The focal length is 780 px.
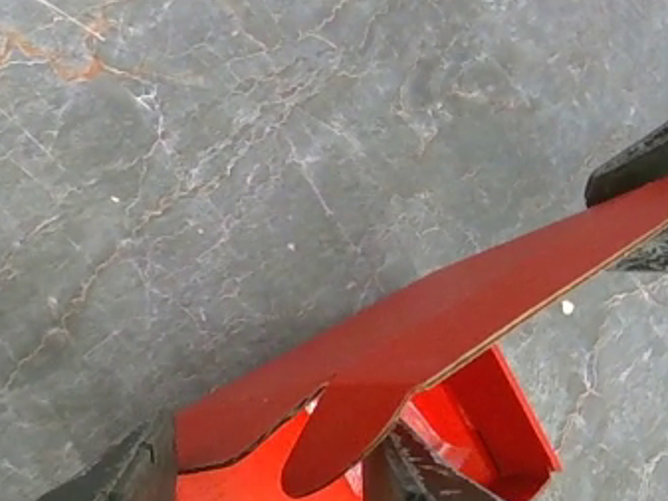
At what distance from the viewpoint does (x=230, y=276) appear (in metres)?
0.252

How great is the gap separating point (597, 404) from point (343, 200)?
140 mm

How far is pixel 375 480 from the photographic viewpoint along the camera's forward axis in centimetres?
12.2

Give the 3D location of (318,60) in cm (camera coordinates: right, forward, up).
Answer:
(-0.7, 30.8, 7.3)

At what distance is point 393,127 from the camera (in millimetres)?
318

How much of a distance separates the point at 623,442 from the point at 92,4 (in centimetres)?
26.7

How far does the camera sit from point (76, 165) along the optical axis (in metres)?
0.236

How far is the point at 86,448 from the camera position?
0.676 ft

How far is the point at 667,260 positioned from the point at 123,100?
170 mm

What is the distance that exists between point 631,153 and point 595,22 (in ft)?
0.779

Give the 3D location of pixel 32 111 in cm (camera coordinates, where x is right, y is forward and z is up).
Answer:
(-9.1, 23.4, 4.2)

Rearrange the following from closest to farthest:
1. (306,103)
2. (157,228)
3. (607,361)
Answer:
1. (157,228)
2. (306,103)
3. (607,361)

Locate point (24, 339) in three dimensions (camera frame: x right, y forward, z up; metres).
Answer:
(-0.086, 0.208, -0.025)

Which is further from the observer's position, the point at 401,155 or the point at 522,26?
the point at 522,26

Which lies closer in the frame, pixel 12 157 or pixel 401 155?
pixel 12 157

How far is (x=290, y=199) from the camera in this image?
0.277m

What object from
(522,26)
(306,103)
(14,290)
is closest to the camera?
(14,290)

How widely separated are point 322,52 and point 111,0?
84 millimetres

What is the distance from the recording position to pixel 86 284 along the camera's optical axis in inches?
8.80

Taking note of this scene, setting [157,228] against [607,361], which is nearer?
[157,228]

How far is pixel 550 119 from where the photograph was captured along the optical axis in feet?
1.243

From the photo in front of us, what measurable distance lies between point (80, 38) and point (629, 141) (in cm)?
27.9

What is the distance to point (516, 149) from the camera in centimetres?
35.7
